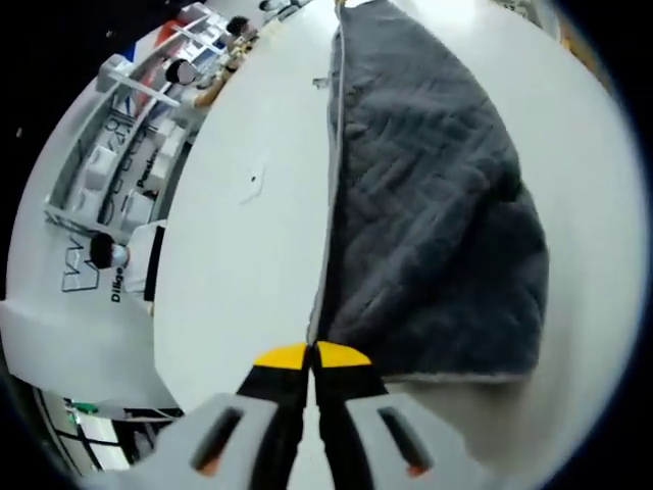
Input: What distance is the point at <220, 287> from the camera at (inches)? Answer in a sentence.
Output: In camera coordinates, the point at <220, 287> has a depth of 11.5 in.
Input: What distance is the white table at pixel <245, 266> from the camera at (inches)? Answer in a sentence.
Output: In camera coordinates, the white table at pixel <245, 266> has a depth of 10.4 in.
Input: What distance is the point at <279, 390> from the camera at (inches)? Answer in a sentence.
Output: In camera coordinates, the point at <279, 390> has a depth of 2.6 in.
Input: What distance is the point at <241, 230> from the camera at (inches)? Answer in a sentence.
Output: In camera coordinates, the point at <241, 230> has a depth of 11.5 in.
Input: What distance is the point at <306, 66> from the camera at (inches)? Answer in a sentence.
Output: In camera coordinates, the point at <306, 66> has a depth of 13.4 in.
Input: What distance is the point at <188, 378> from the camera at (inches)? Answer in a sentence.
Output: In camera coordinates, the point at <188, 378> has a depth of 12.6 in.
